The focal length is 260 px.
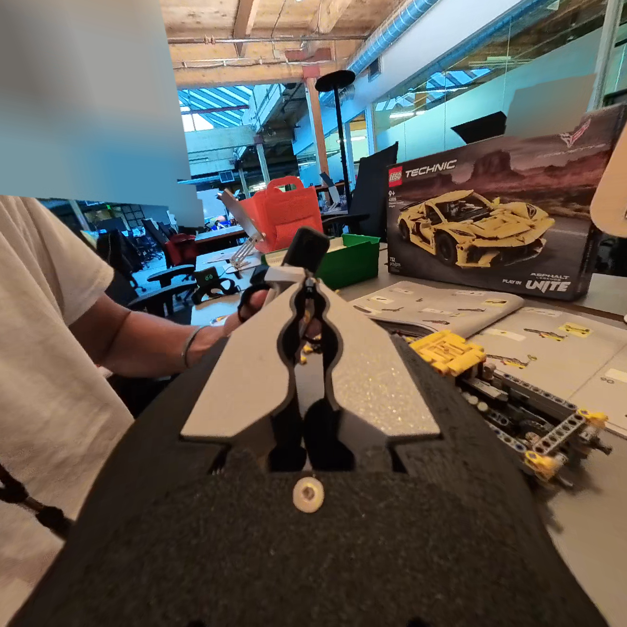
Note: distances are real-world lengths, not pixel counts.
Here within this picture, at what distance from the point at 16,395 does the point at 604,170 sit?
67.8cm

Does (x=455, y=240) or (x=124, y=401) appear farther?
(x=455, y=240)

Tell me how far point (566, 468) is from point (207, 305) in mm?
767

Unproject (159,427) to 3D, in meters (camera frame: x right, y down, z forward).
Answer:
(-0.038, 0.028, 0.065)

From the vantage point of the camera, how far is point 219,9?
11.921 ft

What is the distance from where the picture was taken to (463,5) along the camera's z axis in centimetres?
331.9

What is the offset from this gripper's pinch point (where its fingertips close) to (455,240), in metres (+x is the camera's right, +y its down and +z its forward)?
(0.294, -0.135, 0.390)

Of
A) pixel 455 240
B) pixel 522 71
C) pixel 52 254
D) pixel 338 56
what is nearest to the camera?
pixel 52 254

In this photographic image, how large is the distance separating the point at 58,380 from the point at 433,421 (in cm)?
32.5

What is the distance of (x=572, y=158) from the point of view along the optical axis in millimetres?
372

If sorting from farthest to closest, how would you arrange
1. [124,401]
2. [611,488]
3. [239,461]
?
[124,401] → [611,488] → [239,461]

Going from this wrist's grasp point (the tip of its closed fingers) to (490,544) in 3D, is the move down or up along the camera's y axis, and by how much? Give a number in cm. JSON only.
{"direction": "down", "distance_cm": 5.3}

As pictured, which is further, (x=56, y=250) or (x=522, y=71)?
(x=522, y=71)

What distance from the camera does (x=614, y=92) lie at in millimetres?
2776

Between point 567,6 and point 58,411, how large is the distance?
511.3 cm

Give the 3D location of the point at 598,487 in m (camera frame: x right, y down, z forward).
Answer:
(0.208, 0.127, 0.192)

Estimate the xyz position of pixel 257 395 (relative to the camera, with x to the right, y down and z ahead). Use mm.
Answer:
(-16, 23, 73)

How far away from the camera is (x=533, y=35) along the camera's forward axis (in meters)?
3.072

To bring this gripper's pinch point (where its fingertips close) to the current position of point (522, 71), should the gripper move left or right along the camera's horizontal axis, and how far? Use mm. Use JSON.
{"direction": "right", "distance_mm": 2528}

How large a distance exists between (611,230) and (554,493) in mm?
340

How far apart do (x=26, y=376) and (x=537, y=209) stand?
66.8 centimetres

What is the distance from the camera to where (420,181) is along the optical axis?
22.43 inches

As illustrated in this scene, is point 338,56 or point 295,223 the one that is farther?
point 338,56

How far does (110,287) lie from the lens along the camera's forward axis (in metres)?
1.051

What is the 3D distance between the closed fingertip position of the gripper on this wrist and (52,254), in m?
0.334

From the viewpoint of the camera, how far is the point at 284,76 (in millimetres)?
4658

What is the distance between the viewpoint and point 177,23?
3.709 m
